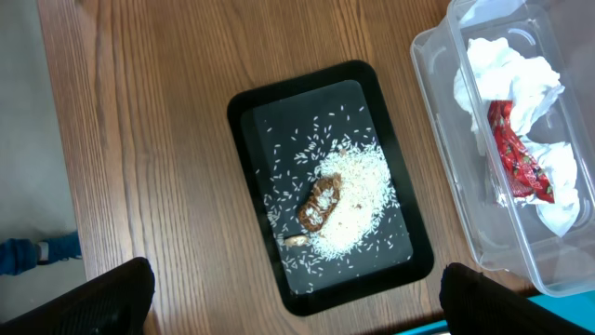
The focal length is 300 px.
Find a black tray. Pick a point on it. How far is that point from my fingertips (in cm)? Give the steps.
Where the fingertips would meet: pixel (295, 275), depth ≈ 9.5 cm
Black tray: pixel (277, 108), depth ≈ 39.6 cm
Ahead = object depth - fingertip depth = 39.6 - 9.5 = 30.1 cm
Right of the fingertips ≈ -2.7 cm
Down from the fingertips ≈ -11.3 cm
Straight-line distance = √(ahead² + right² + down²) = √(30.1² + (-2.7)² + (-11.3)²) = 32.3 cm
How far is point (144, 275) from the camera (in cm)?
9.0
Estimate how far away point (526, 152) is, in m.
0.365
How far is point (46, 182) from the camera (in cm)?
119.7
